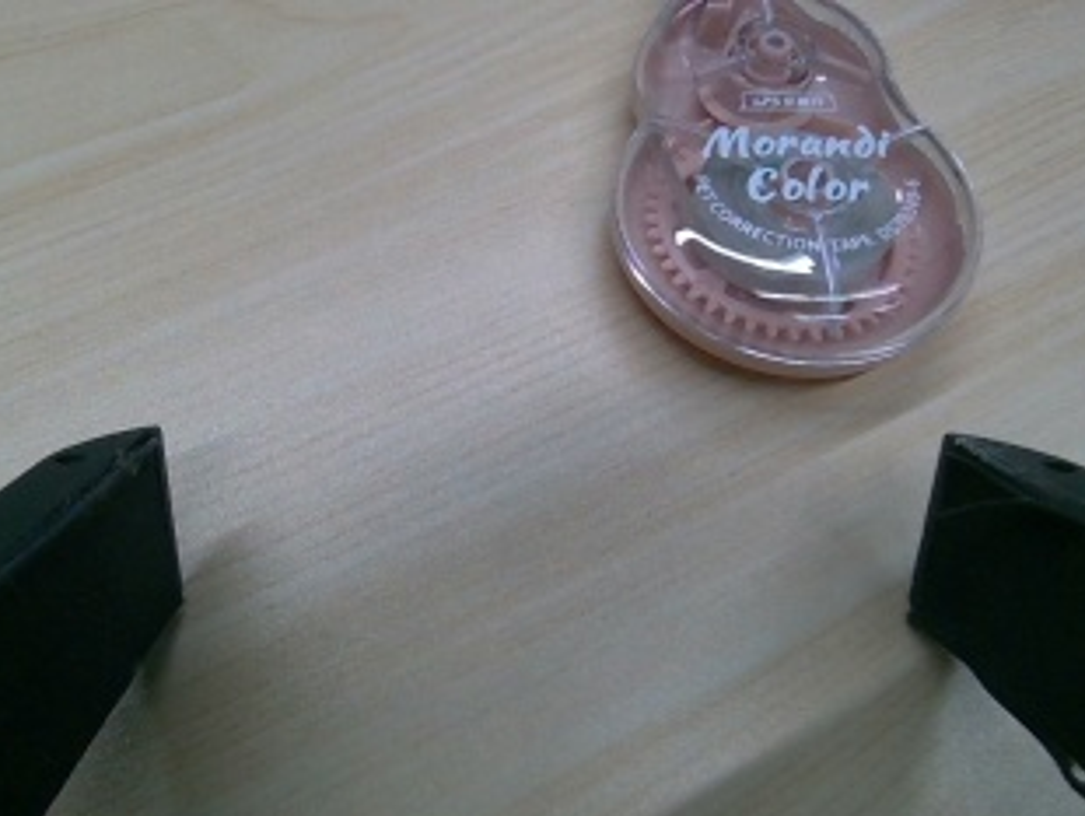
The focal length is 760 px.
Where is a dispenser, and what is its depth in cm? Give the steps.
Position in the image: (792, 211)
Endpoints: (614, 189), (971, 189)
Size in pixels = 971 - 614 = 357 px
Actual size ≈ 5.3 cm
Distance = focal length * actual size / size in pixels = 760 * 5.3 / 357 = 11.3 cm
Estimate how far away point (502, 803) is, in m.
0.088
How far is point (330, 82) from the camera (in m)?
0.139
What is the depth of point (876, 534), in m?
0.101
